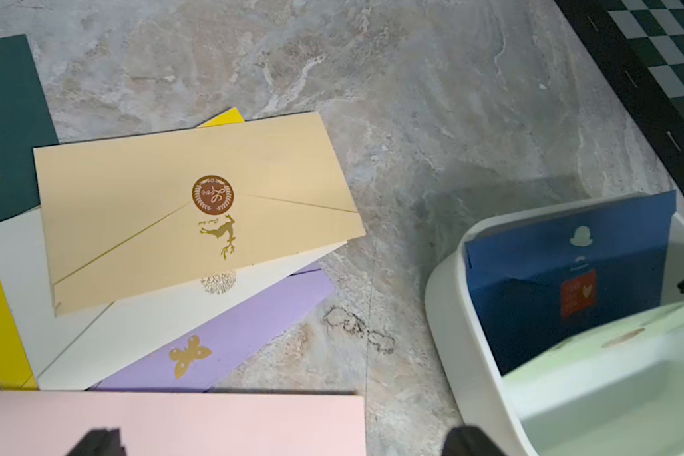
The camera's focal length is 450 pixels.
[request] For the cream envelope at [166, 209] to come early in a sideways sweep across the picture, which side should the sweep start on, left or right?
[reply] Left
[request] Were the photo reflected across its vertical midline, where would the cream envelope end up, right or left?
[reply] Right
